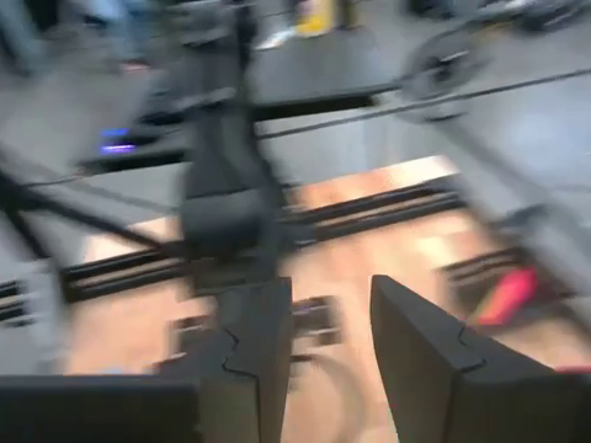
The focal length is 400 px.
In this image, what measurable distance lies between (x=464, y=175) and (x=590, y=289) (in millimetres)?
915

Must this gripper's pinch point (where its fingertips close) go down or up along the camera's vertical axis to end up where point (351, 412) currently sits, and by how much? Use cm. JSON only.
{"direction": "down", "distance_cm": 21.9}

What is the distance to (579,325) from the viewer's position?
1.761ft

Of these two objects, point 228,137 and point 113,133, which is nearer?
point 228,137

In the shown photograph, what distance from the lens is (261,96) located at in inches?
36.25

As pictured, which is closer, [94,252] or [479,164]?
[94,252]

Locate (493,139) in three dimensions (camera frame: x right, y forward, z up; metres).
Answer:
(1.283, 2.573, 0.531)

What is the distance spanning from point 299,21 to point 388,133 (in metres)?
1.681

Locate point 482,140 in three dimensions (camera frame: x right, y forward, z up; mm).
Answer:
(1211, 2576, 523)

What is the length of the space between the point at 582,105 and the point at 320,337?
10.643ft

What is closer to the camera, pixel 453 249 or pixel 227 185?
pixel 227 185

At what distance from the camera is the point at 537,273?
0.588m

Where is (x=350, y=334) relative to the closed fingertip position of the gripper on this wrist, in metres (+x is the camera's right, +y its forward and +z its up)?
(0.069, 0.469, -0.145)

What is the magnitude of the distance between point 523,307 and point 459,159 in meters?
2.048

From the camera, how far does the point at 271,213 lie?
1.014ft

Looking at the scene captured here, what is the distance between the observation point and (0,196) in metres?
0.536

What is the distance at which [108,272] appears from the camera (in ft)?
2.344

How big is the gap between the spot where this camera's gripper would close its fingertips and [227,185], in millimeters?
212

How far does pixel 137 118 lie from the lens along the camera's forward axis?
3.348 feet

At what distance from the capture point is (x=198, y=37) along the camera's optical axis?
0.354 metres

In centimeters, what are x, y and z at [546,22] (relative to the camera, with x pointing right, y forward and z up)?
(256.5, 404.6, 203.4)

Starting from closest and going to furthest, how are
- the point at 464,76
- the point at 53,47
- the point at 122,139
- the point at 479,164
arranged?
1. the point at 122,139
2. the point at 479,164
3. the point at 464,76
4. the point at 53,47

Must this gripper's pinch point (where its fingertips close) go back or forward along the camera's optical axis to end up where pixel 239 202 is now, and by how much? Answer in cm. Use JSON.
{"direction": "forward", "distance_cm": 19.1}

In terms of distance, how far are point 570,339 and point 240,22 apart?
0.572 meters

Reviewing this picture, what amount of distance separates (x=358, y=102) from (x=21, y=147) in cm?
340.3

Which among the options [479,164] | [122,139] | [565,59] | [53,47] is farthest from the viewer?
[53,47]

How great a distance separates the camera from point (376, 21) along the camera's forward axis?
495.0 centimetres
